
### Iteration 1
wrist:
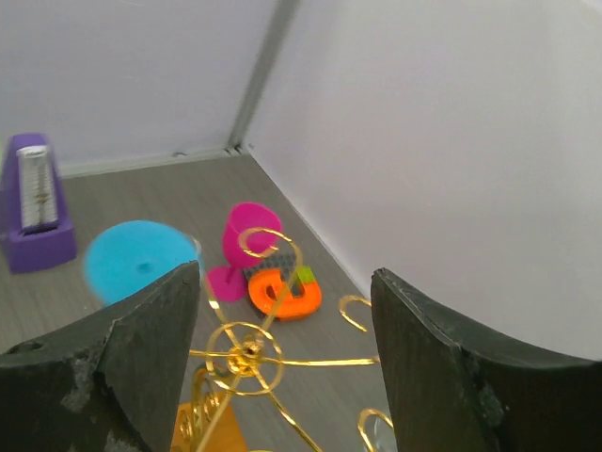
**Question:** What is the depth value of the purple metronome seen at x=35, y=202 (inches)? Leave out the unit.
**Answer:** 21.0

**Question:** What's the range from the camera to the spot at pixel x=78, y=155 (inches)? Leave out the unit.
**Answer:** 31.7


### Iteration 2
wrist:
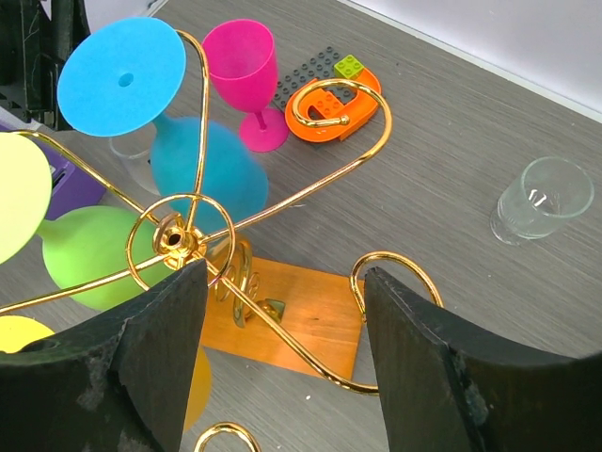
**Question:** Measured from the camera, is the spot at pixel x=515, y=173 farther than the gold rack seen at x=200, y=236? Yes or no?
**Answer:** yes

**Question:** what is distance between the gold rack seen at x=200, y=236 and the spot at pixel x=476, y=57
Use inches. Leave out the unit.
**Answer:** 22.3

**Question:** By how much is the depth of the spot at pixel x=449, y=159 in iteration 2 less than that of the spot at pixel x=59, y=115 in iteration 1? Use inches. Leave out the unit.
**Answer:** 6.4

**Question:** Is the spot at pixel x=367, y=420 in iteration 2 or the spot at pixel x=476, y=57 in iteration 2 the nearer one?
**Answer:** spot at pixel x=367, y=420 in iteration 2


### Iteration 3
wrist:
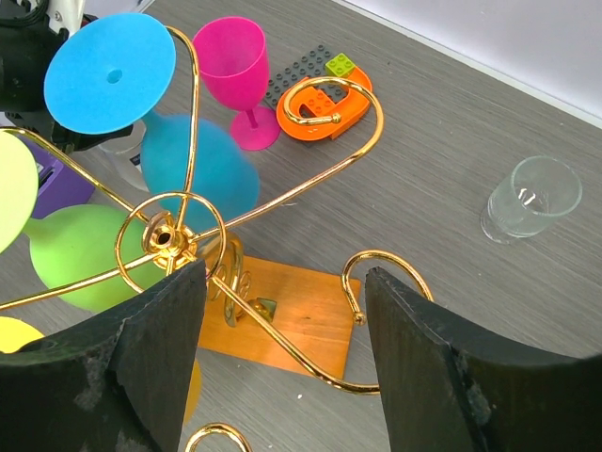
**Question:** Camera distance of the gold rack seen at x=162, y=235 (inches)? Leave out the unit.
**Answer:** 7.9

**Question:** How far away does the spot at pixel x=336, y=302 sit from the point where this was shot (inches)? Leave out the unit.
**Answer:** 19.1


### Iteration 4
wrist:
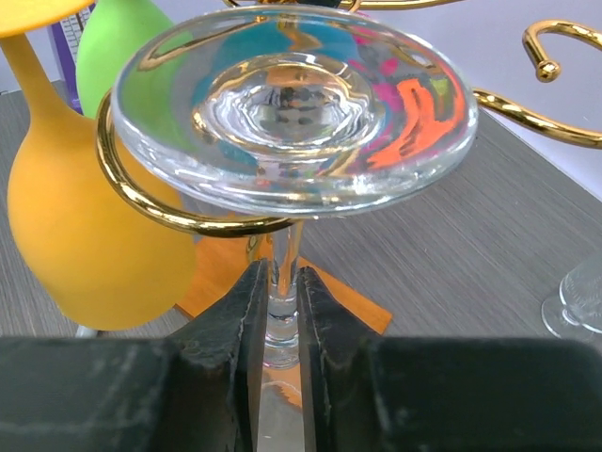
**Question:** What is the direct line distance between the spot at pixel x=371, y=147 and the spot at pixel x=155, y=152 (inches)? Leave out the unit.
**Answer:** 1.5

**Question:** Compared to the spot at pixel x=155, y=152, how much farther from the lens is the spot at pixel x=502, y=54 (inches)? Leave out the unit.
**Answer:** 21.4

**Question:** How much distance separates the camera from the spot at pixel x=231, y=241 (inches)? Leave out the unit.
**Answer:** 17.4

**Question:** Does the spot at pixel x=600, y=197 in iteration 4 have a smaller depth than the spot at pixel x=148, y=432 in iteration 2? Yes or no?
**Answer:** no


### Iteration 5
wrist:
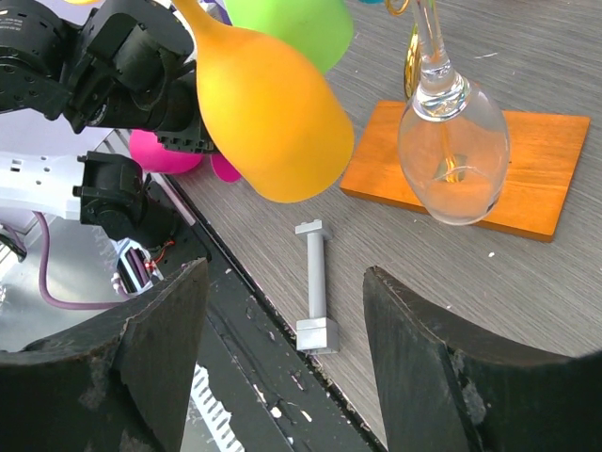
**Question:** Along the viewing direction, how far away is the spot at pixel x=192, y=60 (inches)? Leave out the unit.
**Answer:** 17.8

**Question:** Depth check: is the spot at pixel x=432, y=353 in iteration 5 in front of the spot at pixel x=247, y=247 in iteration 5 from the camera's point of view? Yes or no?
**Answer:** yes


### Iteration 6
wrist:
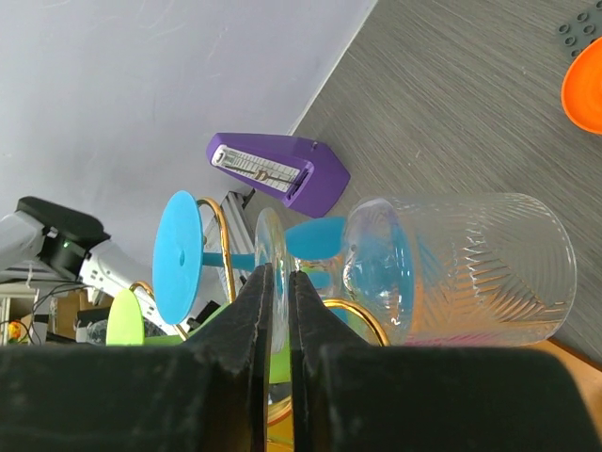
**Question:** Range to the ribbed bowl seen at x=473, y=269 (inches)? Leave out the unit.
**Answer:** 6.3

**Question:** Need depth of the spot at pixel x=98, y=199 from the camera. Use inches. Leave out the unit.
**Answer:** 30.4

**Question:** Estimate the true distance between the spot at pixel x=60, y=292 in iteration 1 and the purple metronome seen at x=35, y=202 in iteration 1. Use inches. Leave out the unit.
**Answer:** 5.5

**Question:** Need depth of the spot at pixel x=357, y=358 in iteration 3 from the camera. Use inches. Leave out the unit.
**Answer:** 18.9

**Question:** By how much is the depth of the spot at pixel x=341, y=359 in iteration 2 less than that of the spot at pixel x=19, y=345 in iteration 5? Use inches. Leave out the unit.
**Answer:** 6.8

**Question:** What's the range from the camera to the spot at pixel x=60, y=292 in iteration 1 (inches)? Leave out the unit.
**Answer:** 23.2

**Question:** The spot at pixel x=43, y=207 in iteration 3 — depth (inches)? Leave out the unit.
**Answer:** 20.8

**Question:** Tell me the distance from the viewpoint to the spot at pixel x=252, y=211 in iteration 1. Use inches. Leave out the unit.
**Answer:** 25.4

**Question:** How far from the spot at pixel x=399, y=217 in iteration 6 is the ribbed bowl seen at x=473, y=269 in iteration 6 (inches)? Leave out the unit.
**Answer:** 1.4

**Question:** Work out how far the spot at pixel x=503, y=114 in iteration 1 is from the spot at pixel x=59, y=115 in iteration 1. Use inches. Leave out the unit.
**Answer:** 29.5

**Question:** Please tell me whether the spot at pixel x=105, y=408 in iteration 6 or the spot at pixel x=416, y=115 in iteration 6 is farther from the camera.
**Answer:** spot at pixel x=416, y=115 in iteration 6

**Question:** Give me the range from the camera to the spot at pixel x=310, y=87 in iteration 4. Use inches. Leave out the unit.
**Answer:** 3.4

